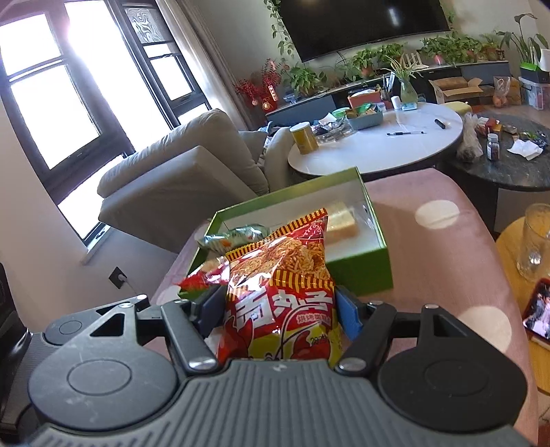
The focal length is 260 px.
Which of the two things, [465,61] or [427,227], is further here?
[465,61]

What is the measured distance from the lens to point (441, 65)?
1.585 meters

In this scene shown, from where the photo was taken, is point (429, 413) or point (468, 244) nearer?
point (429, 413)

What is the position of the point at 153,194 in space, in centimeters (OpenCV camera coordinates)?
(-34.8, -9.7, 65.5)

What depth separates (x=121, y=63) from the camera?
51.60 inches

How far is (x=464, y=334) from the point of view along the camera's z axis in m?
0.061

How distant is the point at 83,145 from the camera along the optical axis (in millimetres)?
1024

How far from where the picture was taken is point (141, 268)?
120.7 centimetres

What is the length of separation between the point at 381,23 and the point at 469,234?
2392mm

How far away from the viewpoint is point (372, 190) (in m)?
0.428

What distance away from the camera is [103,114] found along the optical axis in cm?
113.6

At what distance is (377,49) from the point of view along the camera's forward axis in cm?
171.7

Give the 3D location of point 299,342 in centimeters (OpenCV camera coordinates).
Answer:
(1.0, 5.1, 10.8)

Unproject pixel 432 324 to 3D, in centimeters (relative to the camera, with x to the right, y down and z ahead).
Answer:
(5.2, 3.1, 6.9)

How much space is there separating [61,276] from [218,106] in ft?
6.307

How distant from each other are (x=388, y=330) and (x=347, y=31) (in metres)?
2.536

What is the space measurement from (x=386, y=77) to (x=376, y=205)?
1.083 meters

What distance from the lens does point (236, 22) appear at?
72.70 inches

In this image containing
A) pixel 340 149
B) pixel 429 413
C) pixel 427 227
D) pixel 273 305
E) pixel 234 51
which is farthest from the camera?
pixel 234 51

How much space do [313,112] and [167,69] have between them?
4.526 feet

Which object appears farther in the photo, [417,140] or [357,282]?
[417,140]

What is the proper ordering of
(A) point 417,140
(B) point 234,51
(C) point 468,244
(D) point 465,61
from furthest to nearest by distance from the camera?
(B) point 234,51
(D) point 465,61
(A) point 417,140
(C) point 468,244

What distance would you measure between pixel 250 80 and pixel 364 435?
2.667m
